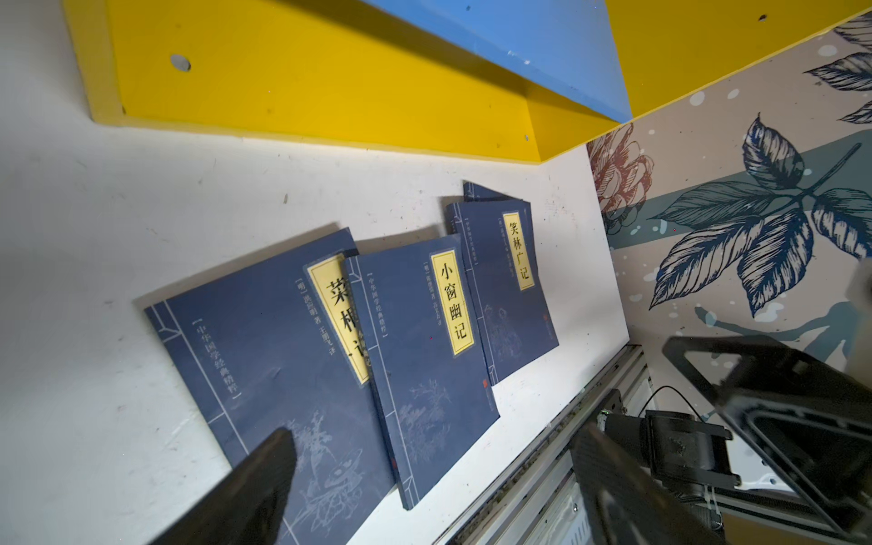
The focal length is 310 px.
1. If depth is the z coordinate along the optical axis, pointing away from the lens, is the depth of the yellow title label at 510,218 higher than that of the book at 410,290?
Yes
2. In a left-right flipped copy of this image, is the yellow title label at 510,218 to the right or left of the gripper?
Left
